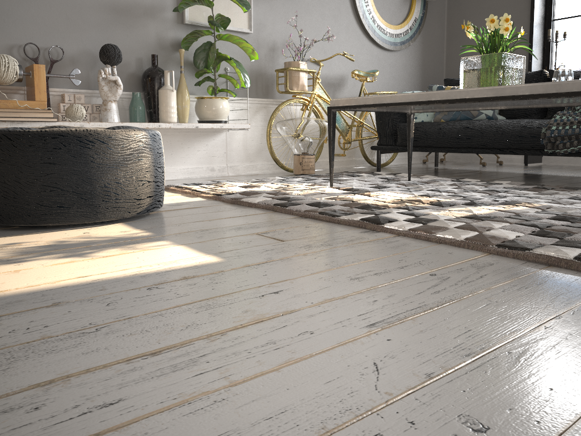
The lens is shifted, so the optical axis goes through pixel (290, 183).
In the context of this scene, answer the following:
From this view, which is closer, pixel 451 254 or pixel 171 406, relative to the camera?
pixel 171 406

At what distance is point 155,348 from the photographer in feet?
2.49

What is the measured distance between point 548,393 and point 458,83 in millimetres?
3904

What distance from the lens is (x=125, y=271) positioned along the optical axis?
1.19 m

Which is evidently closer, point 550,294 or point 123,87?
point 550,294

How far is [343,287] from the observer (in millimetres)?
1055

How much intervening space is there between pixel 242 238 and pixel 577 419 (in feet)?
3.59

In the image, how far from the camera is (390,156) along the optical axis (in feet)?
15.6

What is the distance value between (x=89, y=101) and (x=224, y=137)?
1.02 metres

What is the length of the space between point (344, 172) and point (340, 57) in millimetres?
1253

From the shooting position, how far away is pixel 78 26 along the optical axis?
310 centimetres

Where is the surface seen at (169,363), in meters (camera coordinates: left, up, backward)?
(0.17, -0.25, -0.71)

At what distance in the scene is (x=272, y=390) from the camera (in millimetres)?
633

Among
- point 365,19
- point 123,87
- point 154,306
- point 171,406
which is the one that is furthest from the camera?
point 365,19

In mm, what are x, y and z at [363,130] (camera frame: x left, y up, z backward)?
(-695, 503, -4787)

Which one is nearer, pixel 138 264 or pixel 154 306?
pixel 154 306

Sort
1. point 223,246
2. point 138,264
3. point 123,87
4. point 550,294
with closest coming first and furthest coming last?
point 550,294
point 138,264
point 223,246
point 123,87

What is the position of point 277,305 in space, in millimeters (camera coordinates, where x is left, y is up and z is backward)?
(24, -229, -947)

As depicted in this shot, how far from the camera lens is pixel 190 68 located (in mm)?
3605

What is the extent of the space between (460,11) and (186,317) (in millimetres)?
5295

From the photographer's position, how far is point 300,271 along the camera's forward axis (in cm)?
118

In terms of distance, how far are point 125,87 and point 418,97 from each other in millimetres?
1974

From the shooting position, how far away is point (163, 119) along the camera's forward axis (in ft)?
10.5
